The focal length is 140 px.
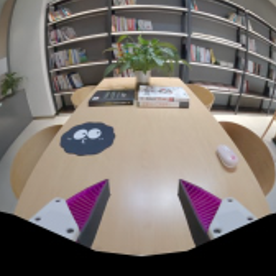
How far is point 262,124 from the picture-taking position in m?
1.959

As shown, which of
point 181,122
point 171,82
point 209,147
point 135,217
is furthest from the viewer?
point 171,82

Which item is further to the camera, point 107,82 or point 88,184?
point 107,82

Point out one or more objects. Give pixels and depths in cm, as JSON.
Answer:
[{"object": "pale wooden oval counter", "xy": [147, 164], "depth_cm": 40.5}, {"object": "small white rounded mouse", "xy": [227, 157], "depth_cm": 36.8}, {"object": "green potted plant", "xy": [143, 55], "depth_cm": 72.5}]

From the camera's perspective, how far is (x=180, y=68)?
206.9 centimetres

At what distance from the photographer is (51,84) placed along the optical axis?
2019 millimetres

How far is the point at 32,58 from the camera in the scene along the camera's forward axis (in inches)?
62.59

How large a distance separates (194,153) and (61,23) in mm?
2746

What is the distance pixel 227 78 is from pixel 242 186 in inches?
102.62

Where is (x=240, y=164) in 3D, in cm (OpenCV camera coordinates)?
(33.3, 9.7, 37.5)

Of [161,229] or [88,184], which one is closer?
[161,229]

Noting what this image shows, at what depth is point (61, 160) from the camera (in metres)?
0.416

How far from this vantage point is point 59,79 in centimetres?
206.9

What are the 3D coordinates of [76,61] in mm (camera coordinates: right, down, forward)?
(-992, -1187, 1893)

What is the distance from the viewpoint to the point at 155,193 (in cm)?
33.1

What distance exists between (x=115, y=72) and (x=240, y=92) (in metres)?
2.176

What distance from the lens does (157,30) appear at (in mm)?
1743

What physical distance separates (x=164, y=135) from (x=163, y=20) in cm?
212.5
